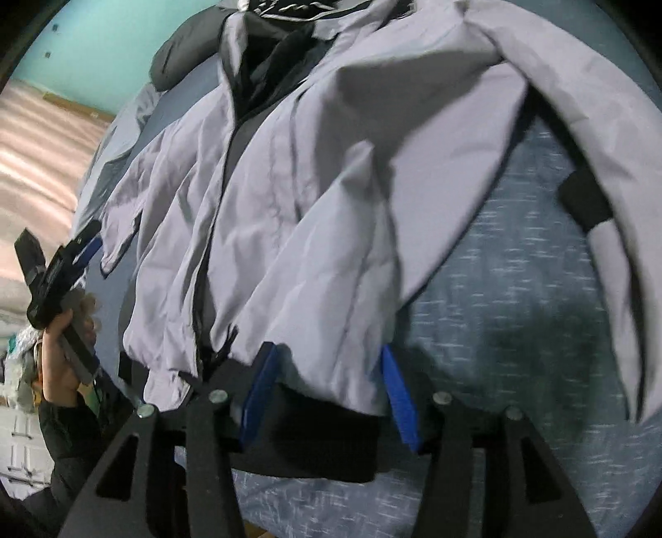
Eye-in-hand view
<question>please estimate depth for the surface at 332,212</question>
<answer>Approx. 11.7 cm</answer>
<question>How far away does the surface at 443,152 sit from the point where this was shot?</question>
<answer>Approx. 12.2 cm</answer>
<question>distance from camera to the surface at 407,482?</question>
<answer>Approx. 9.9 cm</answer>
<question>Can you measure the surface at 407,482 to the surface at 443,152?</question>
<answer>Approx. 18.3 cm</answer>
<question>What's the depth of the surface at 502,255 in this frame?</question>
<answer>Approx. 10.5 cm</answer>
<question>From the camera's point of view, how much farther is the surface at 241,214 than the surface at 368,66?</question>
<answer>Approx. 5.2 cm</answer>
<question>how far apart the surface at 281,373 and the surface at 332,212</question>
<answer>Approx. 8.0 cm</answer>
<question>Depth of the surface at 281,373 from the viewer?</question>
<answer>Approx. 11.4 cm</answer>
